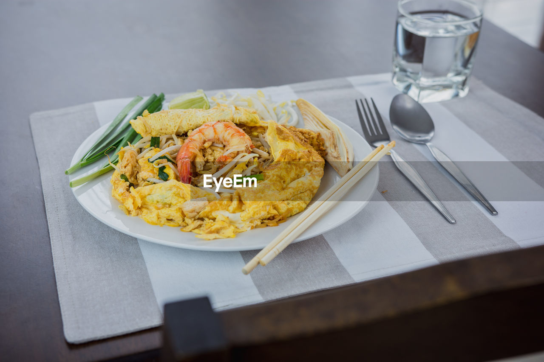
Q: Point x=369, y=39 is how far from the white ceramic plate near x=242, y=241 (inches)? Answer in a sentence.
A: The real-world distance between the white ceramic plate near x=242, y=241 and point x=369, y=39 is approximately 20.3 inches.
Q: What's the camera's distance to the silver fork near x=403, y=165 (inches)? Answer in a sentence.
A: The silver fork near x=403, y=165 lies at roughly 25.6 inches from the camera.
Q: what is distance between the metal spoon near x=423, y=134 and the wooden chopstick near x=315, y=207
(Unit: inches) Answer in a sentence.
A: Going straight from the metal spoon near x=423, y=134 to the wooden chopstick near x=315, y=207 covers 8.0 inches.
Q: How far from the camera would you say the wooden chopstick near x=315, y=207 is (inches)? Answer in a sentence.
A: The range from the camera to the wooden chopstick near x=315, y=207 is 21.3 inches.
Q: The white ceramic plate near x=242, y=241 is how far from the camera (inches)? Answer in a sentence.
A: In camera coordinates, the white ceramic plate near x=242, y=241 has a depth of 20.2 inches.
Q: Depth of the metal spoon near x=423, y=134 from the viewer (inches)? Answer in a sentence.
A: The metal spoon near x=423, y=134 has a depth from the camera of 27.4 inches.
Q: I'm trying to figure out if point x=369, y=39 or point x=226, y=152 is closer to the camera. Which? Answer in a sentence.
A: Of point x=369, y=39 and point x=226, y=152, the lower depth value goes to point x=226, y=152.
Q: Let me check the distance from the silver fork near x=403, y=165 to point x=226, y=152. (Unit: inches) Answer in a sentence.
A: In the real scene, the silver fork near x=403, y=165 and point x=226, y=152 are separated by 6.6 inches, point to point.
